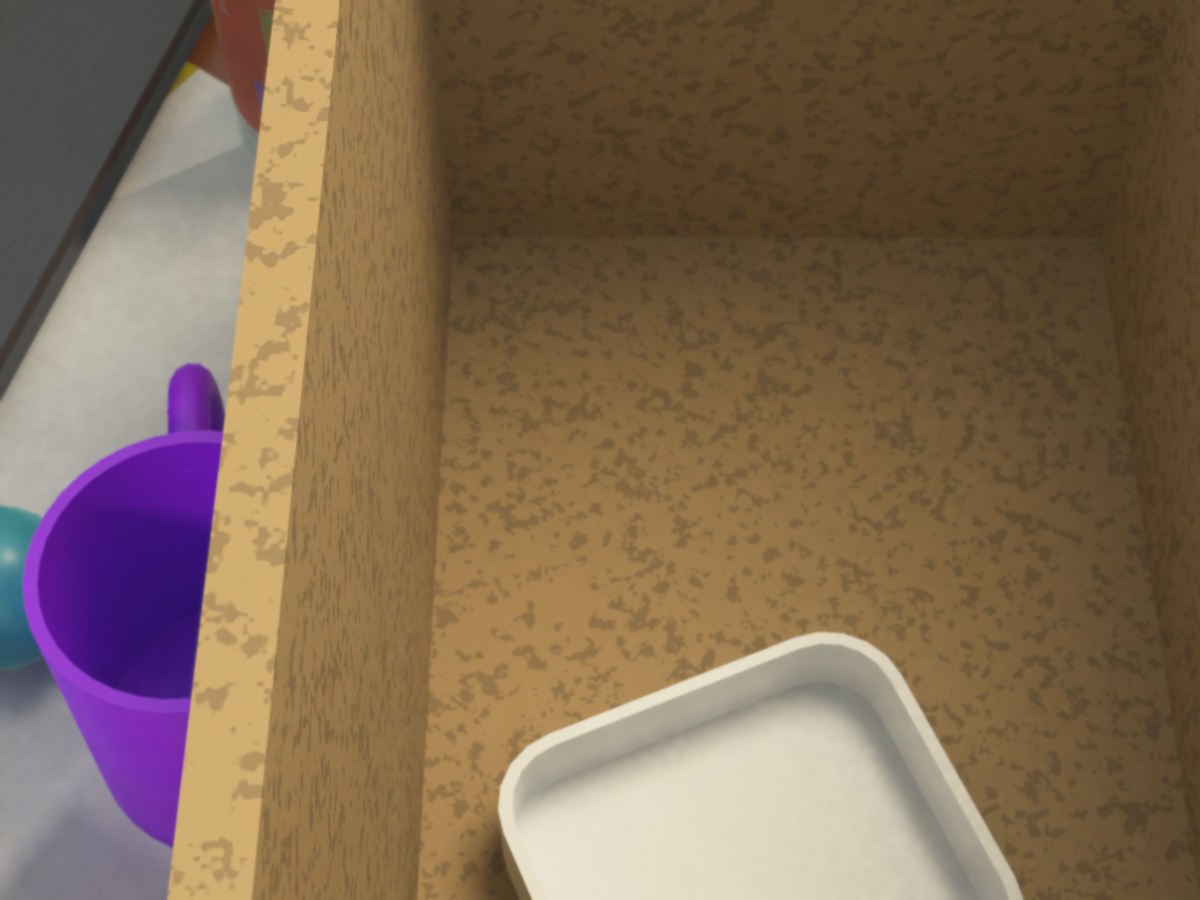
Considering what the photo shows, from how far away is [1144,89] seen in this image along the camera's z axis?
0.539 m

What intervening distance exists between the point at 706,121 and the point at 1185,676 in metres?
0.184

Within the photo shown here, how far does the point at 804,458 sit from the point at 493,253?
0.349ft

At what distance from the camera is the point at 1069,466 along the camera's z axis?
0.550 m

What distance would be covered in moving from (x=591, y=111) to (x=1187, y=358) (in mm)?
162

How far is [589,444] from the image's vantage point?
554 millimetres

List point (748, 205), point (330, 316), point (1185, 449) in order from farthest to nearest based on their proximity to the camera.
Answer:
point (748, 205), point (1185, 449), point (330, 316)

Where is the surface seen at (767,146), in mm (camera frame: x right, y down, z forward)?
(44, -80, 558)

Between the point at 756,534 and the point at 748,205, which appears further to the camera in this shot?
the point at 748,205

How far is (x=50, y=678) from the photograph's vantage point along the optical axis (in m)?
0.521

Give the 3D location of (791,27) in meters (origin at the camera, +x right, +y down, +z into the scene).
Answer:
(0.047, -0.104, 0.521)

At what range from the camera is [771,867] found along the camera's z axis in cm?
48.8

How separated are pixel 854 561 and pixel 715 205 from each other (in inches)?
4.30

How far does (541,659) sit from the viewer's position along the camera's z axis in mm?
521

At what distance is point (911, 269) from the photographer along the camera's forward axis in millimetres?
585

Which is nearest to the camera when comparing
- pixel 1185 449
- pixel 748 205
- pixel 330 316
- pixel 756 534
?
pixel 330 316

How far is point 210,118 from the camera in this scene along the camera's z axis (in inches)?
24.38

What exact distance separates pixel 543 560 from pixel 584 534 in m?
0.013

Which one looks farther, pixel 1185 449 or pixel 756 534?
pixel 756 534

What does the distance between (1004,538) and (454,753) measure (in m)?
0.149

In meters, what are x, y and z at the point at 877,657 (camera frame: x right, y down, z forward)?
(0.065, 0.048, 0.495)

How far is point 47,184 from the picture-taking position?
1.935 feet

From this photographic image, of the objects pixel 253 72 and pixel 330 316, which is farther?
pixel 253 72
